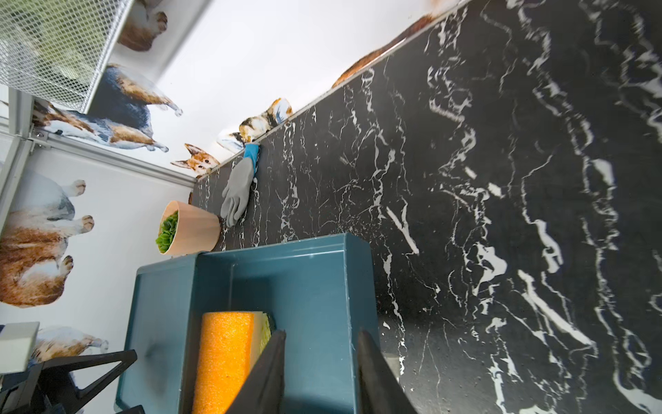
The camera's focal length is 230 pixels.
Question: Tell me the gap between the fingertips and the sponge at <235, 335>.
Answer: 17.2 centimeters

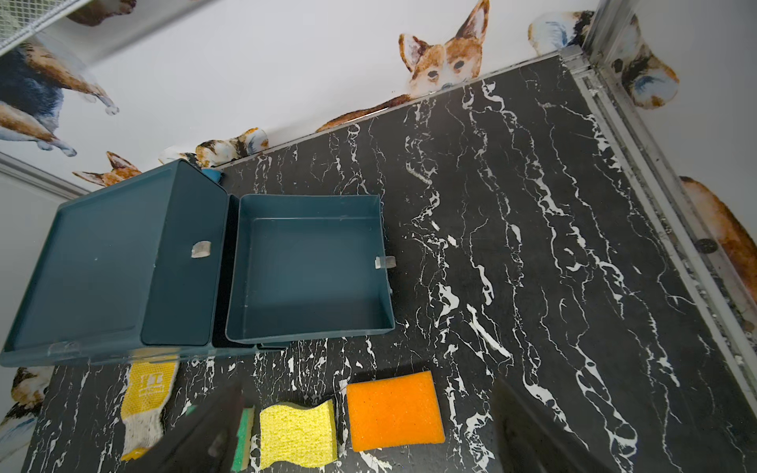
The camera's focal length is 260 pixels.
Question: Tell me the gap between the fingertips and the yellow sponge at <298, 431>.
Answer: 33.5 centimeters

